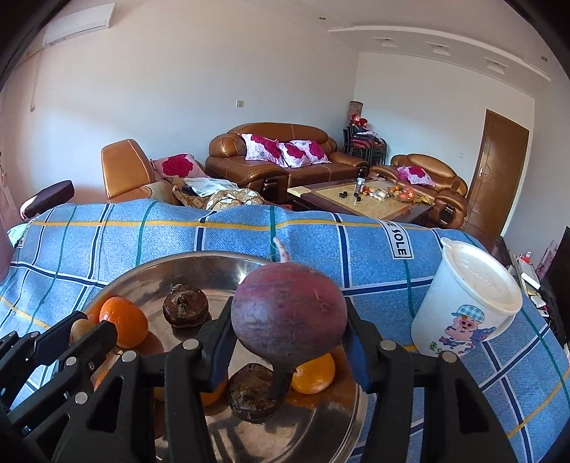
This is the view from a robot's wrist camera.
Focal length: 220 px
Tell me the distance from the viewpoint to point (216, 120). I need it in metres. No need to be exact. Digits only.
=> 2.2
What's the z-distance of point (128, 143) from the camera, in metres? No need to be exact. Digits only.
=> 1.0
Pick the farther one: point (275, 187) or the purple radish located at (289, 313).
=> point (275, 187)
